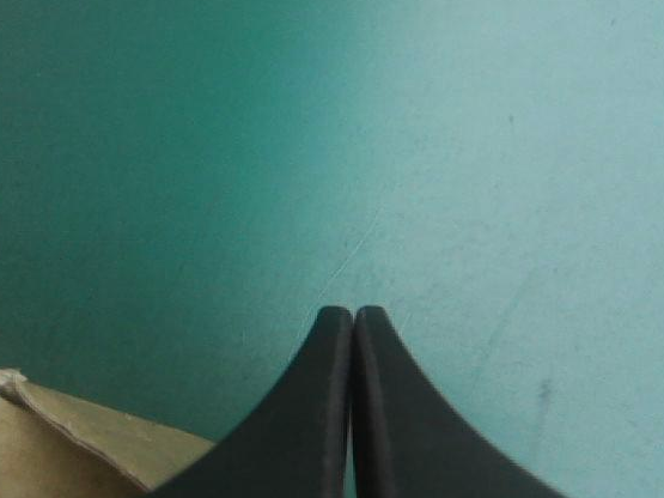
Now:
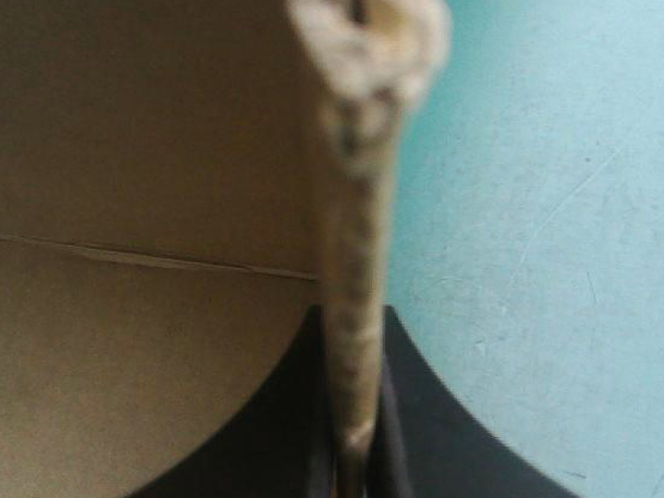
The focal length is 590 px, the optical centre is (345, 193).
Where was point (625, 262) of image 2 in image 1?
hidden
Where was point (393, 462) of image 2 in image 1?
on the gripper
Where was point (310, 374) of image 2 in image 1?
on the gripper
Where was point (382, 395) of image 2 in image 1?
on the gripper
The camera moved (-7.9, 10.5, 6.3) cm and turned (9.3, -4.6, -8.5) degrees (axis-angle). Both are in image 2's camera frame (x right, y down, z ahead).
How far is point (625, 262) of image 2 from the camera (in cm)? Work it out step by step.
Match in image 1: hidden, so can't triangulate
Depth by eye ≈ 21.3 cm
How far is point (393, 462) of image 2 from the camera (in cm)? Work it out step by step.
Match in image 1: it moves with the camera, so can't triangulate
Depth by eye ≈ 6.9 cm
